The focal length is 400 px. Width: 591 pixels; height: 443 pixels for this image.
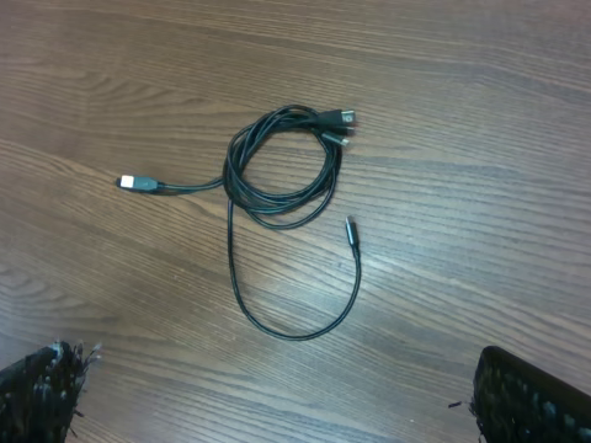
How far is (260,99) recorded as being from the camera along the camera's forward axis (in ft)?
1.55

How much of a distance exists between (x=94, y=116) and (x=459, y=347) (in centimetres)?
51.9

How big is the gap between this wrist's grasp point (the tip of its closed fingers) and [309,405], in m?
0.35

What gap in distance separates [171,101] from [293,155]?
0.18 m

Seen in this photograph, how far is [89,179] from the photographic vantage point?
510 mm

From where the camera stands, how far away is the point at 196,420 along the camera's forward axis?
435mm

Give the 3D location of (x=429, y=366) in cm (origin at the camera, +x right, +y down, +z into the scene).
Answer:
(13.0, 14.1, 39.2)

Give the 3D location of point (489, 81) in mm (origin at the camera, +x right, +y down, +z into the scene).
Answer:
(201, -145, 417)

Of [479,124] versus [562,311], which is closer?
[562,311]

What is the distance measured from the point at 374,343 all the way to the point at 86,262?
361 millimetres

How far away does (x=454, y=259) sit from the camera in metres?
0.40

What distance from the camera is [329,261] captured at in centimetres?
42.7

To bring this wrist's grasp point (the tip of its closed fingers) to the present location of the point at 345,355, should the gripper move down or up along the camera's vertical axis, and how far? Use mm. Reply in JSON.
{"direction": "down", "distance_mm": 102}

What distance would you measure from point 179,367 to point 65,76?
0.42m

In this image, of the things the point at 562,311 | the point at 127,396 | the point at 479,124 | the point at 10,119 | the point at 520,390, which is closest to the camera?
the point at 520,390

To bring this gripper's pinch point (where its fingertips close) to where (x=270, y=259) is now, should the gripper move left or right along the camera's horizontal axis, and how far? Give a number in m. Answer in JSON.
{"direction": "left", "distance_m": 0.025}

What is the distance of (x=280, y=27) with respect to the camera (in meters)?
0.48

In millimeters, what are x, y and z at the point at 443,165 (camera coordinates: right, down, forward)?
(153, -58, 415)

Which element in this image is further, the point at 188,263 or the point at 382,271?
the point at 188,263

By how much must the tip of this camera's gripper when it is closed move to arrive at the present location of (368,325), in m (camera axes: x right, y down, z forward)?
(0.077, 0.072, 0.314)

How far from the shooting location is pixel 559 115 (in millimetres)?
398

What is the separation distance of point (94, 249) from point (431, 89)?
44.1 centimetres

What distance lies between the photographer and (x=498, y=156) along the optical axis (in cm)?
40.5

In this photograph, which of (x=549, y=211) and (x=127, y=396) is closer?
(x=549, y=211)

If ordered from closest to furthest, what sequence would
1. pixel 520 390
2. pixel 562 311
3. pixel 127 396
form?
1. pixel 520 390
2. pixel 562 311
3. pixel 127 396

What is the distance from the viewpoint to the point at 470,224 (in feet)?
1.32

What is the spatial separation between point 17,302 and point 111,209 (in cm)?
17.9
